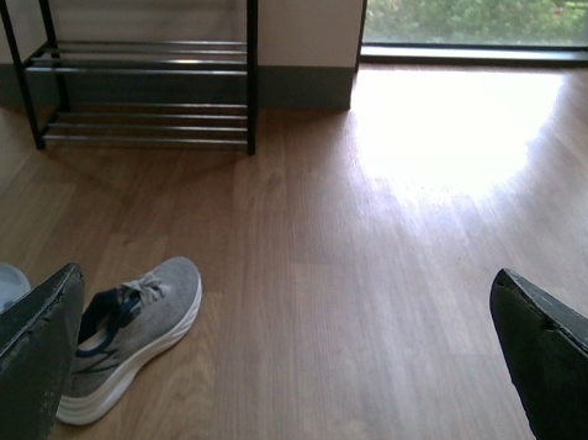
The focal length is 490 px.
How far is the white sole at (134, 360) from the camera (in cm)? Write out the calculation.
Physical span ≈ 21.6 cm
Endpoints: (64, 422), (199, 305)
Apparent span = √((199 - 64)² + (422 - 305)²) = 179 px
Distance from the camera = focal length · physical span / apparent span = 490 · 21.6 / 179 = 59.1 cm
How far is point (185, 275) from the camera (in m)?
0.70
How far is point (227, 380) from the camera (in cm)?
62.3
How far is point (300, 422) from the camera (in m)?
0.58
